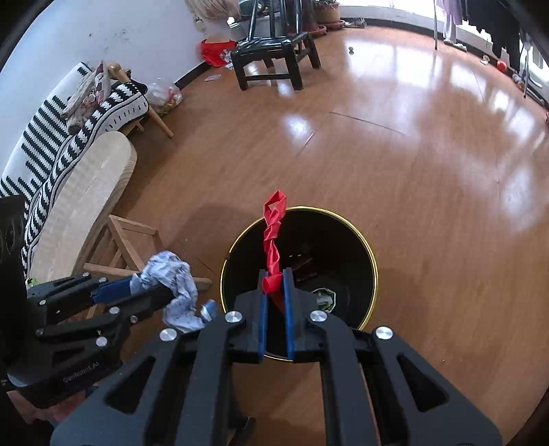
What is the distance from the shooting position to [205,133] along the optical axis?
3.296ft

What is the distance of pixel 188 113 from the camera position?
3.929 ft

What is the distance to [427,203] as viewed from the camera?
0.539 m

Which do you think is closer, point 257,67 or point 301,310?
point 301,310

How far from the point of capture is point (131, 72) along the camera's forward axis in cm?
108.0

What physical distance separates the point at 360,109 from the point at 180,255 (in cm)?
97.0

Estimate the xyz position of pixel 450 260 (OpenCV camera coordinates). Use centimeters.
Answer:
(51.1, 10.3, 44.9)

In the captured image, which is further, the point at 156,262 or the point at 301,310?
the point at 156,262

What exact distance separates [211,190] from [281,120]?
44.8 cm

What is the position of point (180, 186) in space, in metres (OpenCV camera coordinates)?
(-0.426, -0.174, 0.869)

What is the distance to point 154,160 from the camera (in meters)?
1.051

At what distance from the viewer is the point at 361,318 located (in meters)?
0.274

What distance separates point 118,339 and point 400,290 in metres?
0.583

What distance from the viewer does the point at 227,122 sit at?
3.248 ft

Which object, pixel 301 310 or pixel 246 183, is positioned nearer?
pixel 301 310

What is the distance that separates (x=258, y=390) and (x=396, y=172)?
0.805 meters

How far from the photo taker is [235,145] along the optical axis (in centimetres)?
88.0

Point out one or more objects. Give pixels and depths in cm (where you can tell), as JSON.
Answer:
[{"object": "twisted red strip", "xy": [272, 237]}, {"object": "black chair", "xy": [274, 55], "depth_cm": 83.8}, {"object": "striped sofa", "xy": [51, 137]}]
